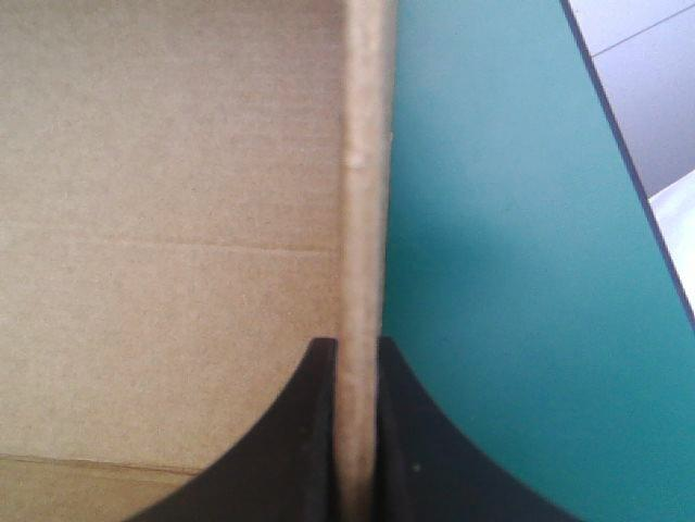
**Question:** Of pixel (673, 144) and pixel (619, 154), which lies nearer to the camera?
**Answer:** pixel (619, 154)

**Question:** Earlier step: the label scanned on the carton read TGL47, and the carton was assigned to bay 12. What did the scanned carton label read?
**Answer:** TGL47

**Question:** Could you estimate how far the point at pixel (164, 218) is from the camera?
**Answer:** 0.178 metres

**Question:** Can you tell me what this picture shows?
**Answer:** It is a close-up of brown cardboard with its edge running down the middle, a teal surface to the right and dark gripper fingers at the bottom.

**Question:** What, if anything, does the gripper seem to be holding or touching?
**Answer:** It seems to be a cardboard edge.

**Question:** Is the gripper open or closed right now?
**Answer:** Its fingers look slightly open, with one on each side of an edge.

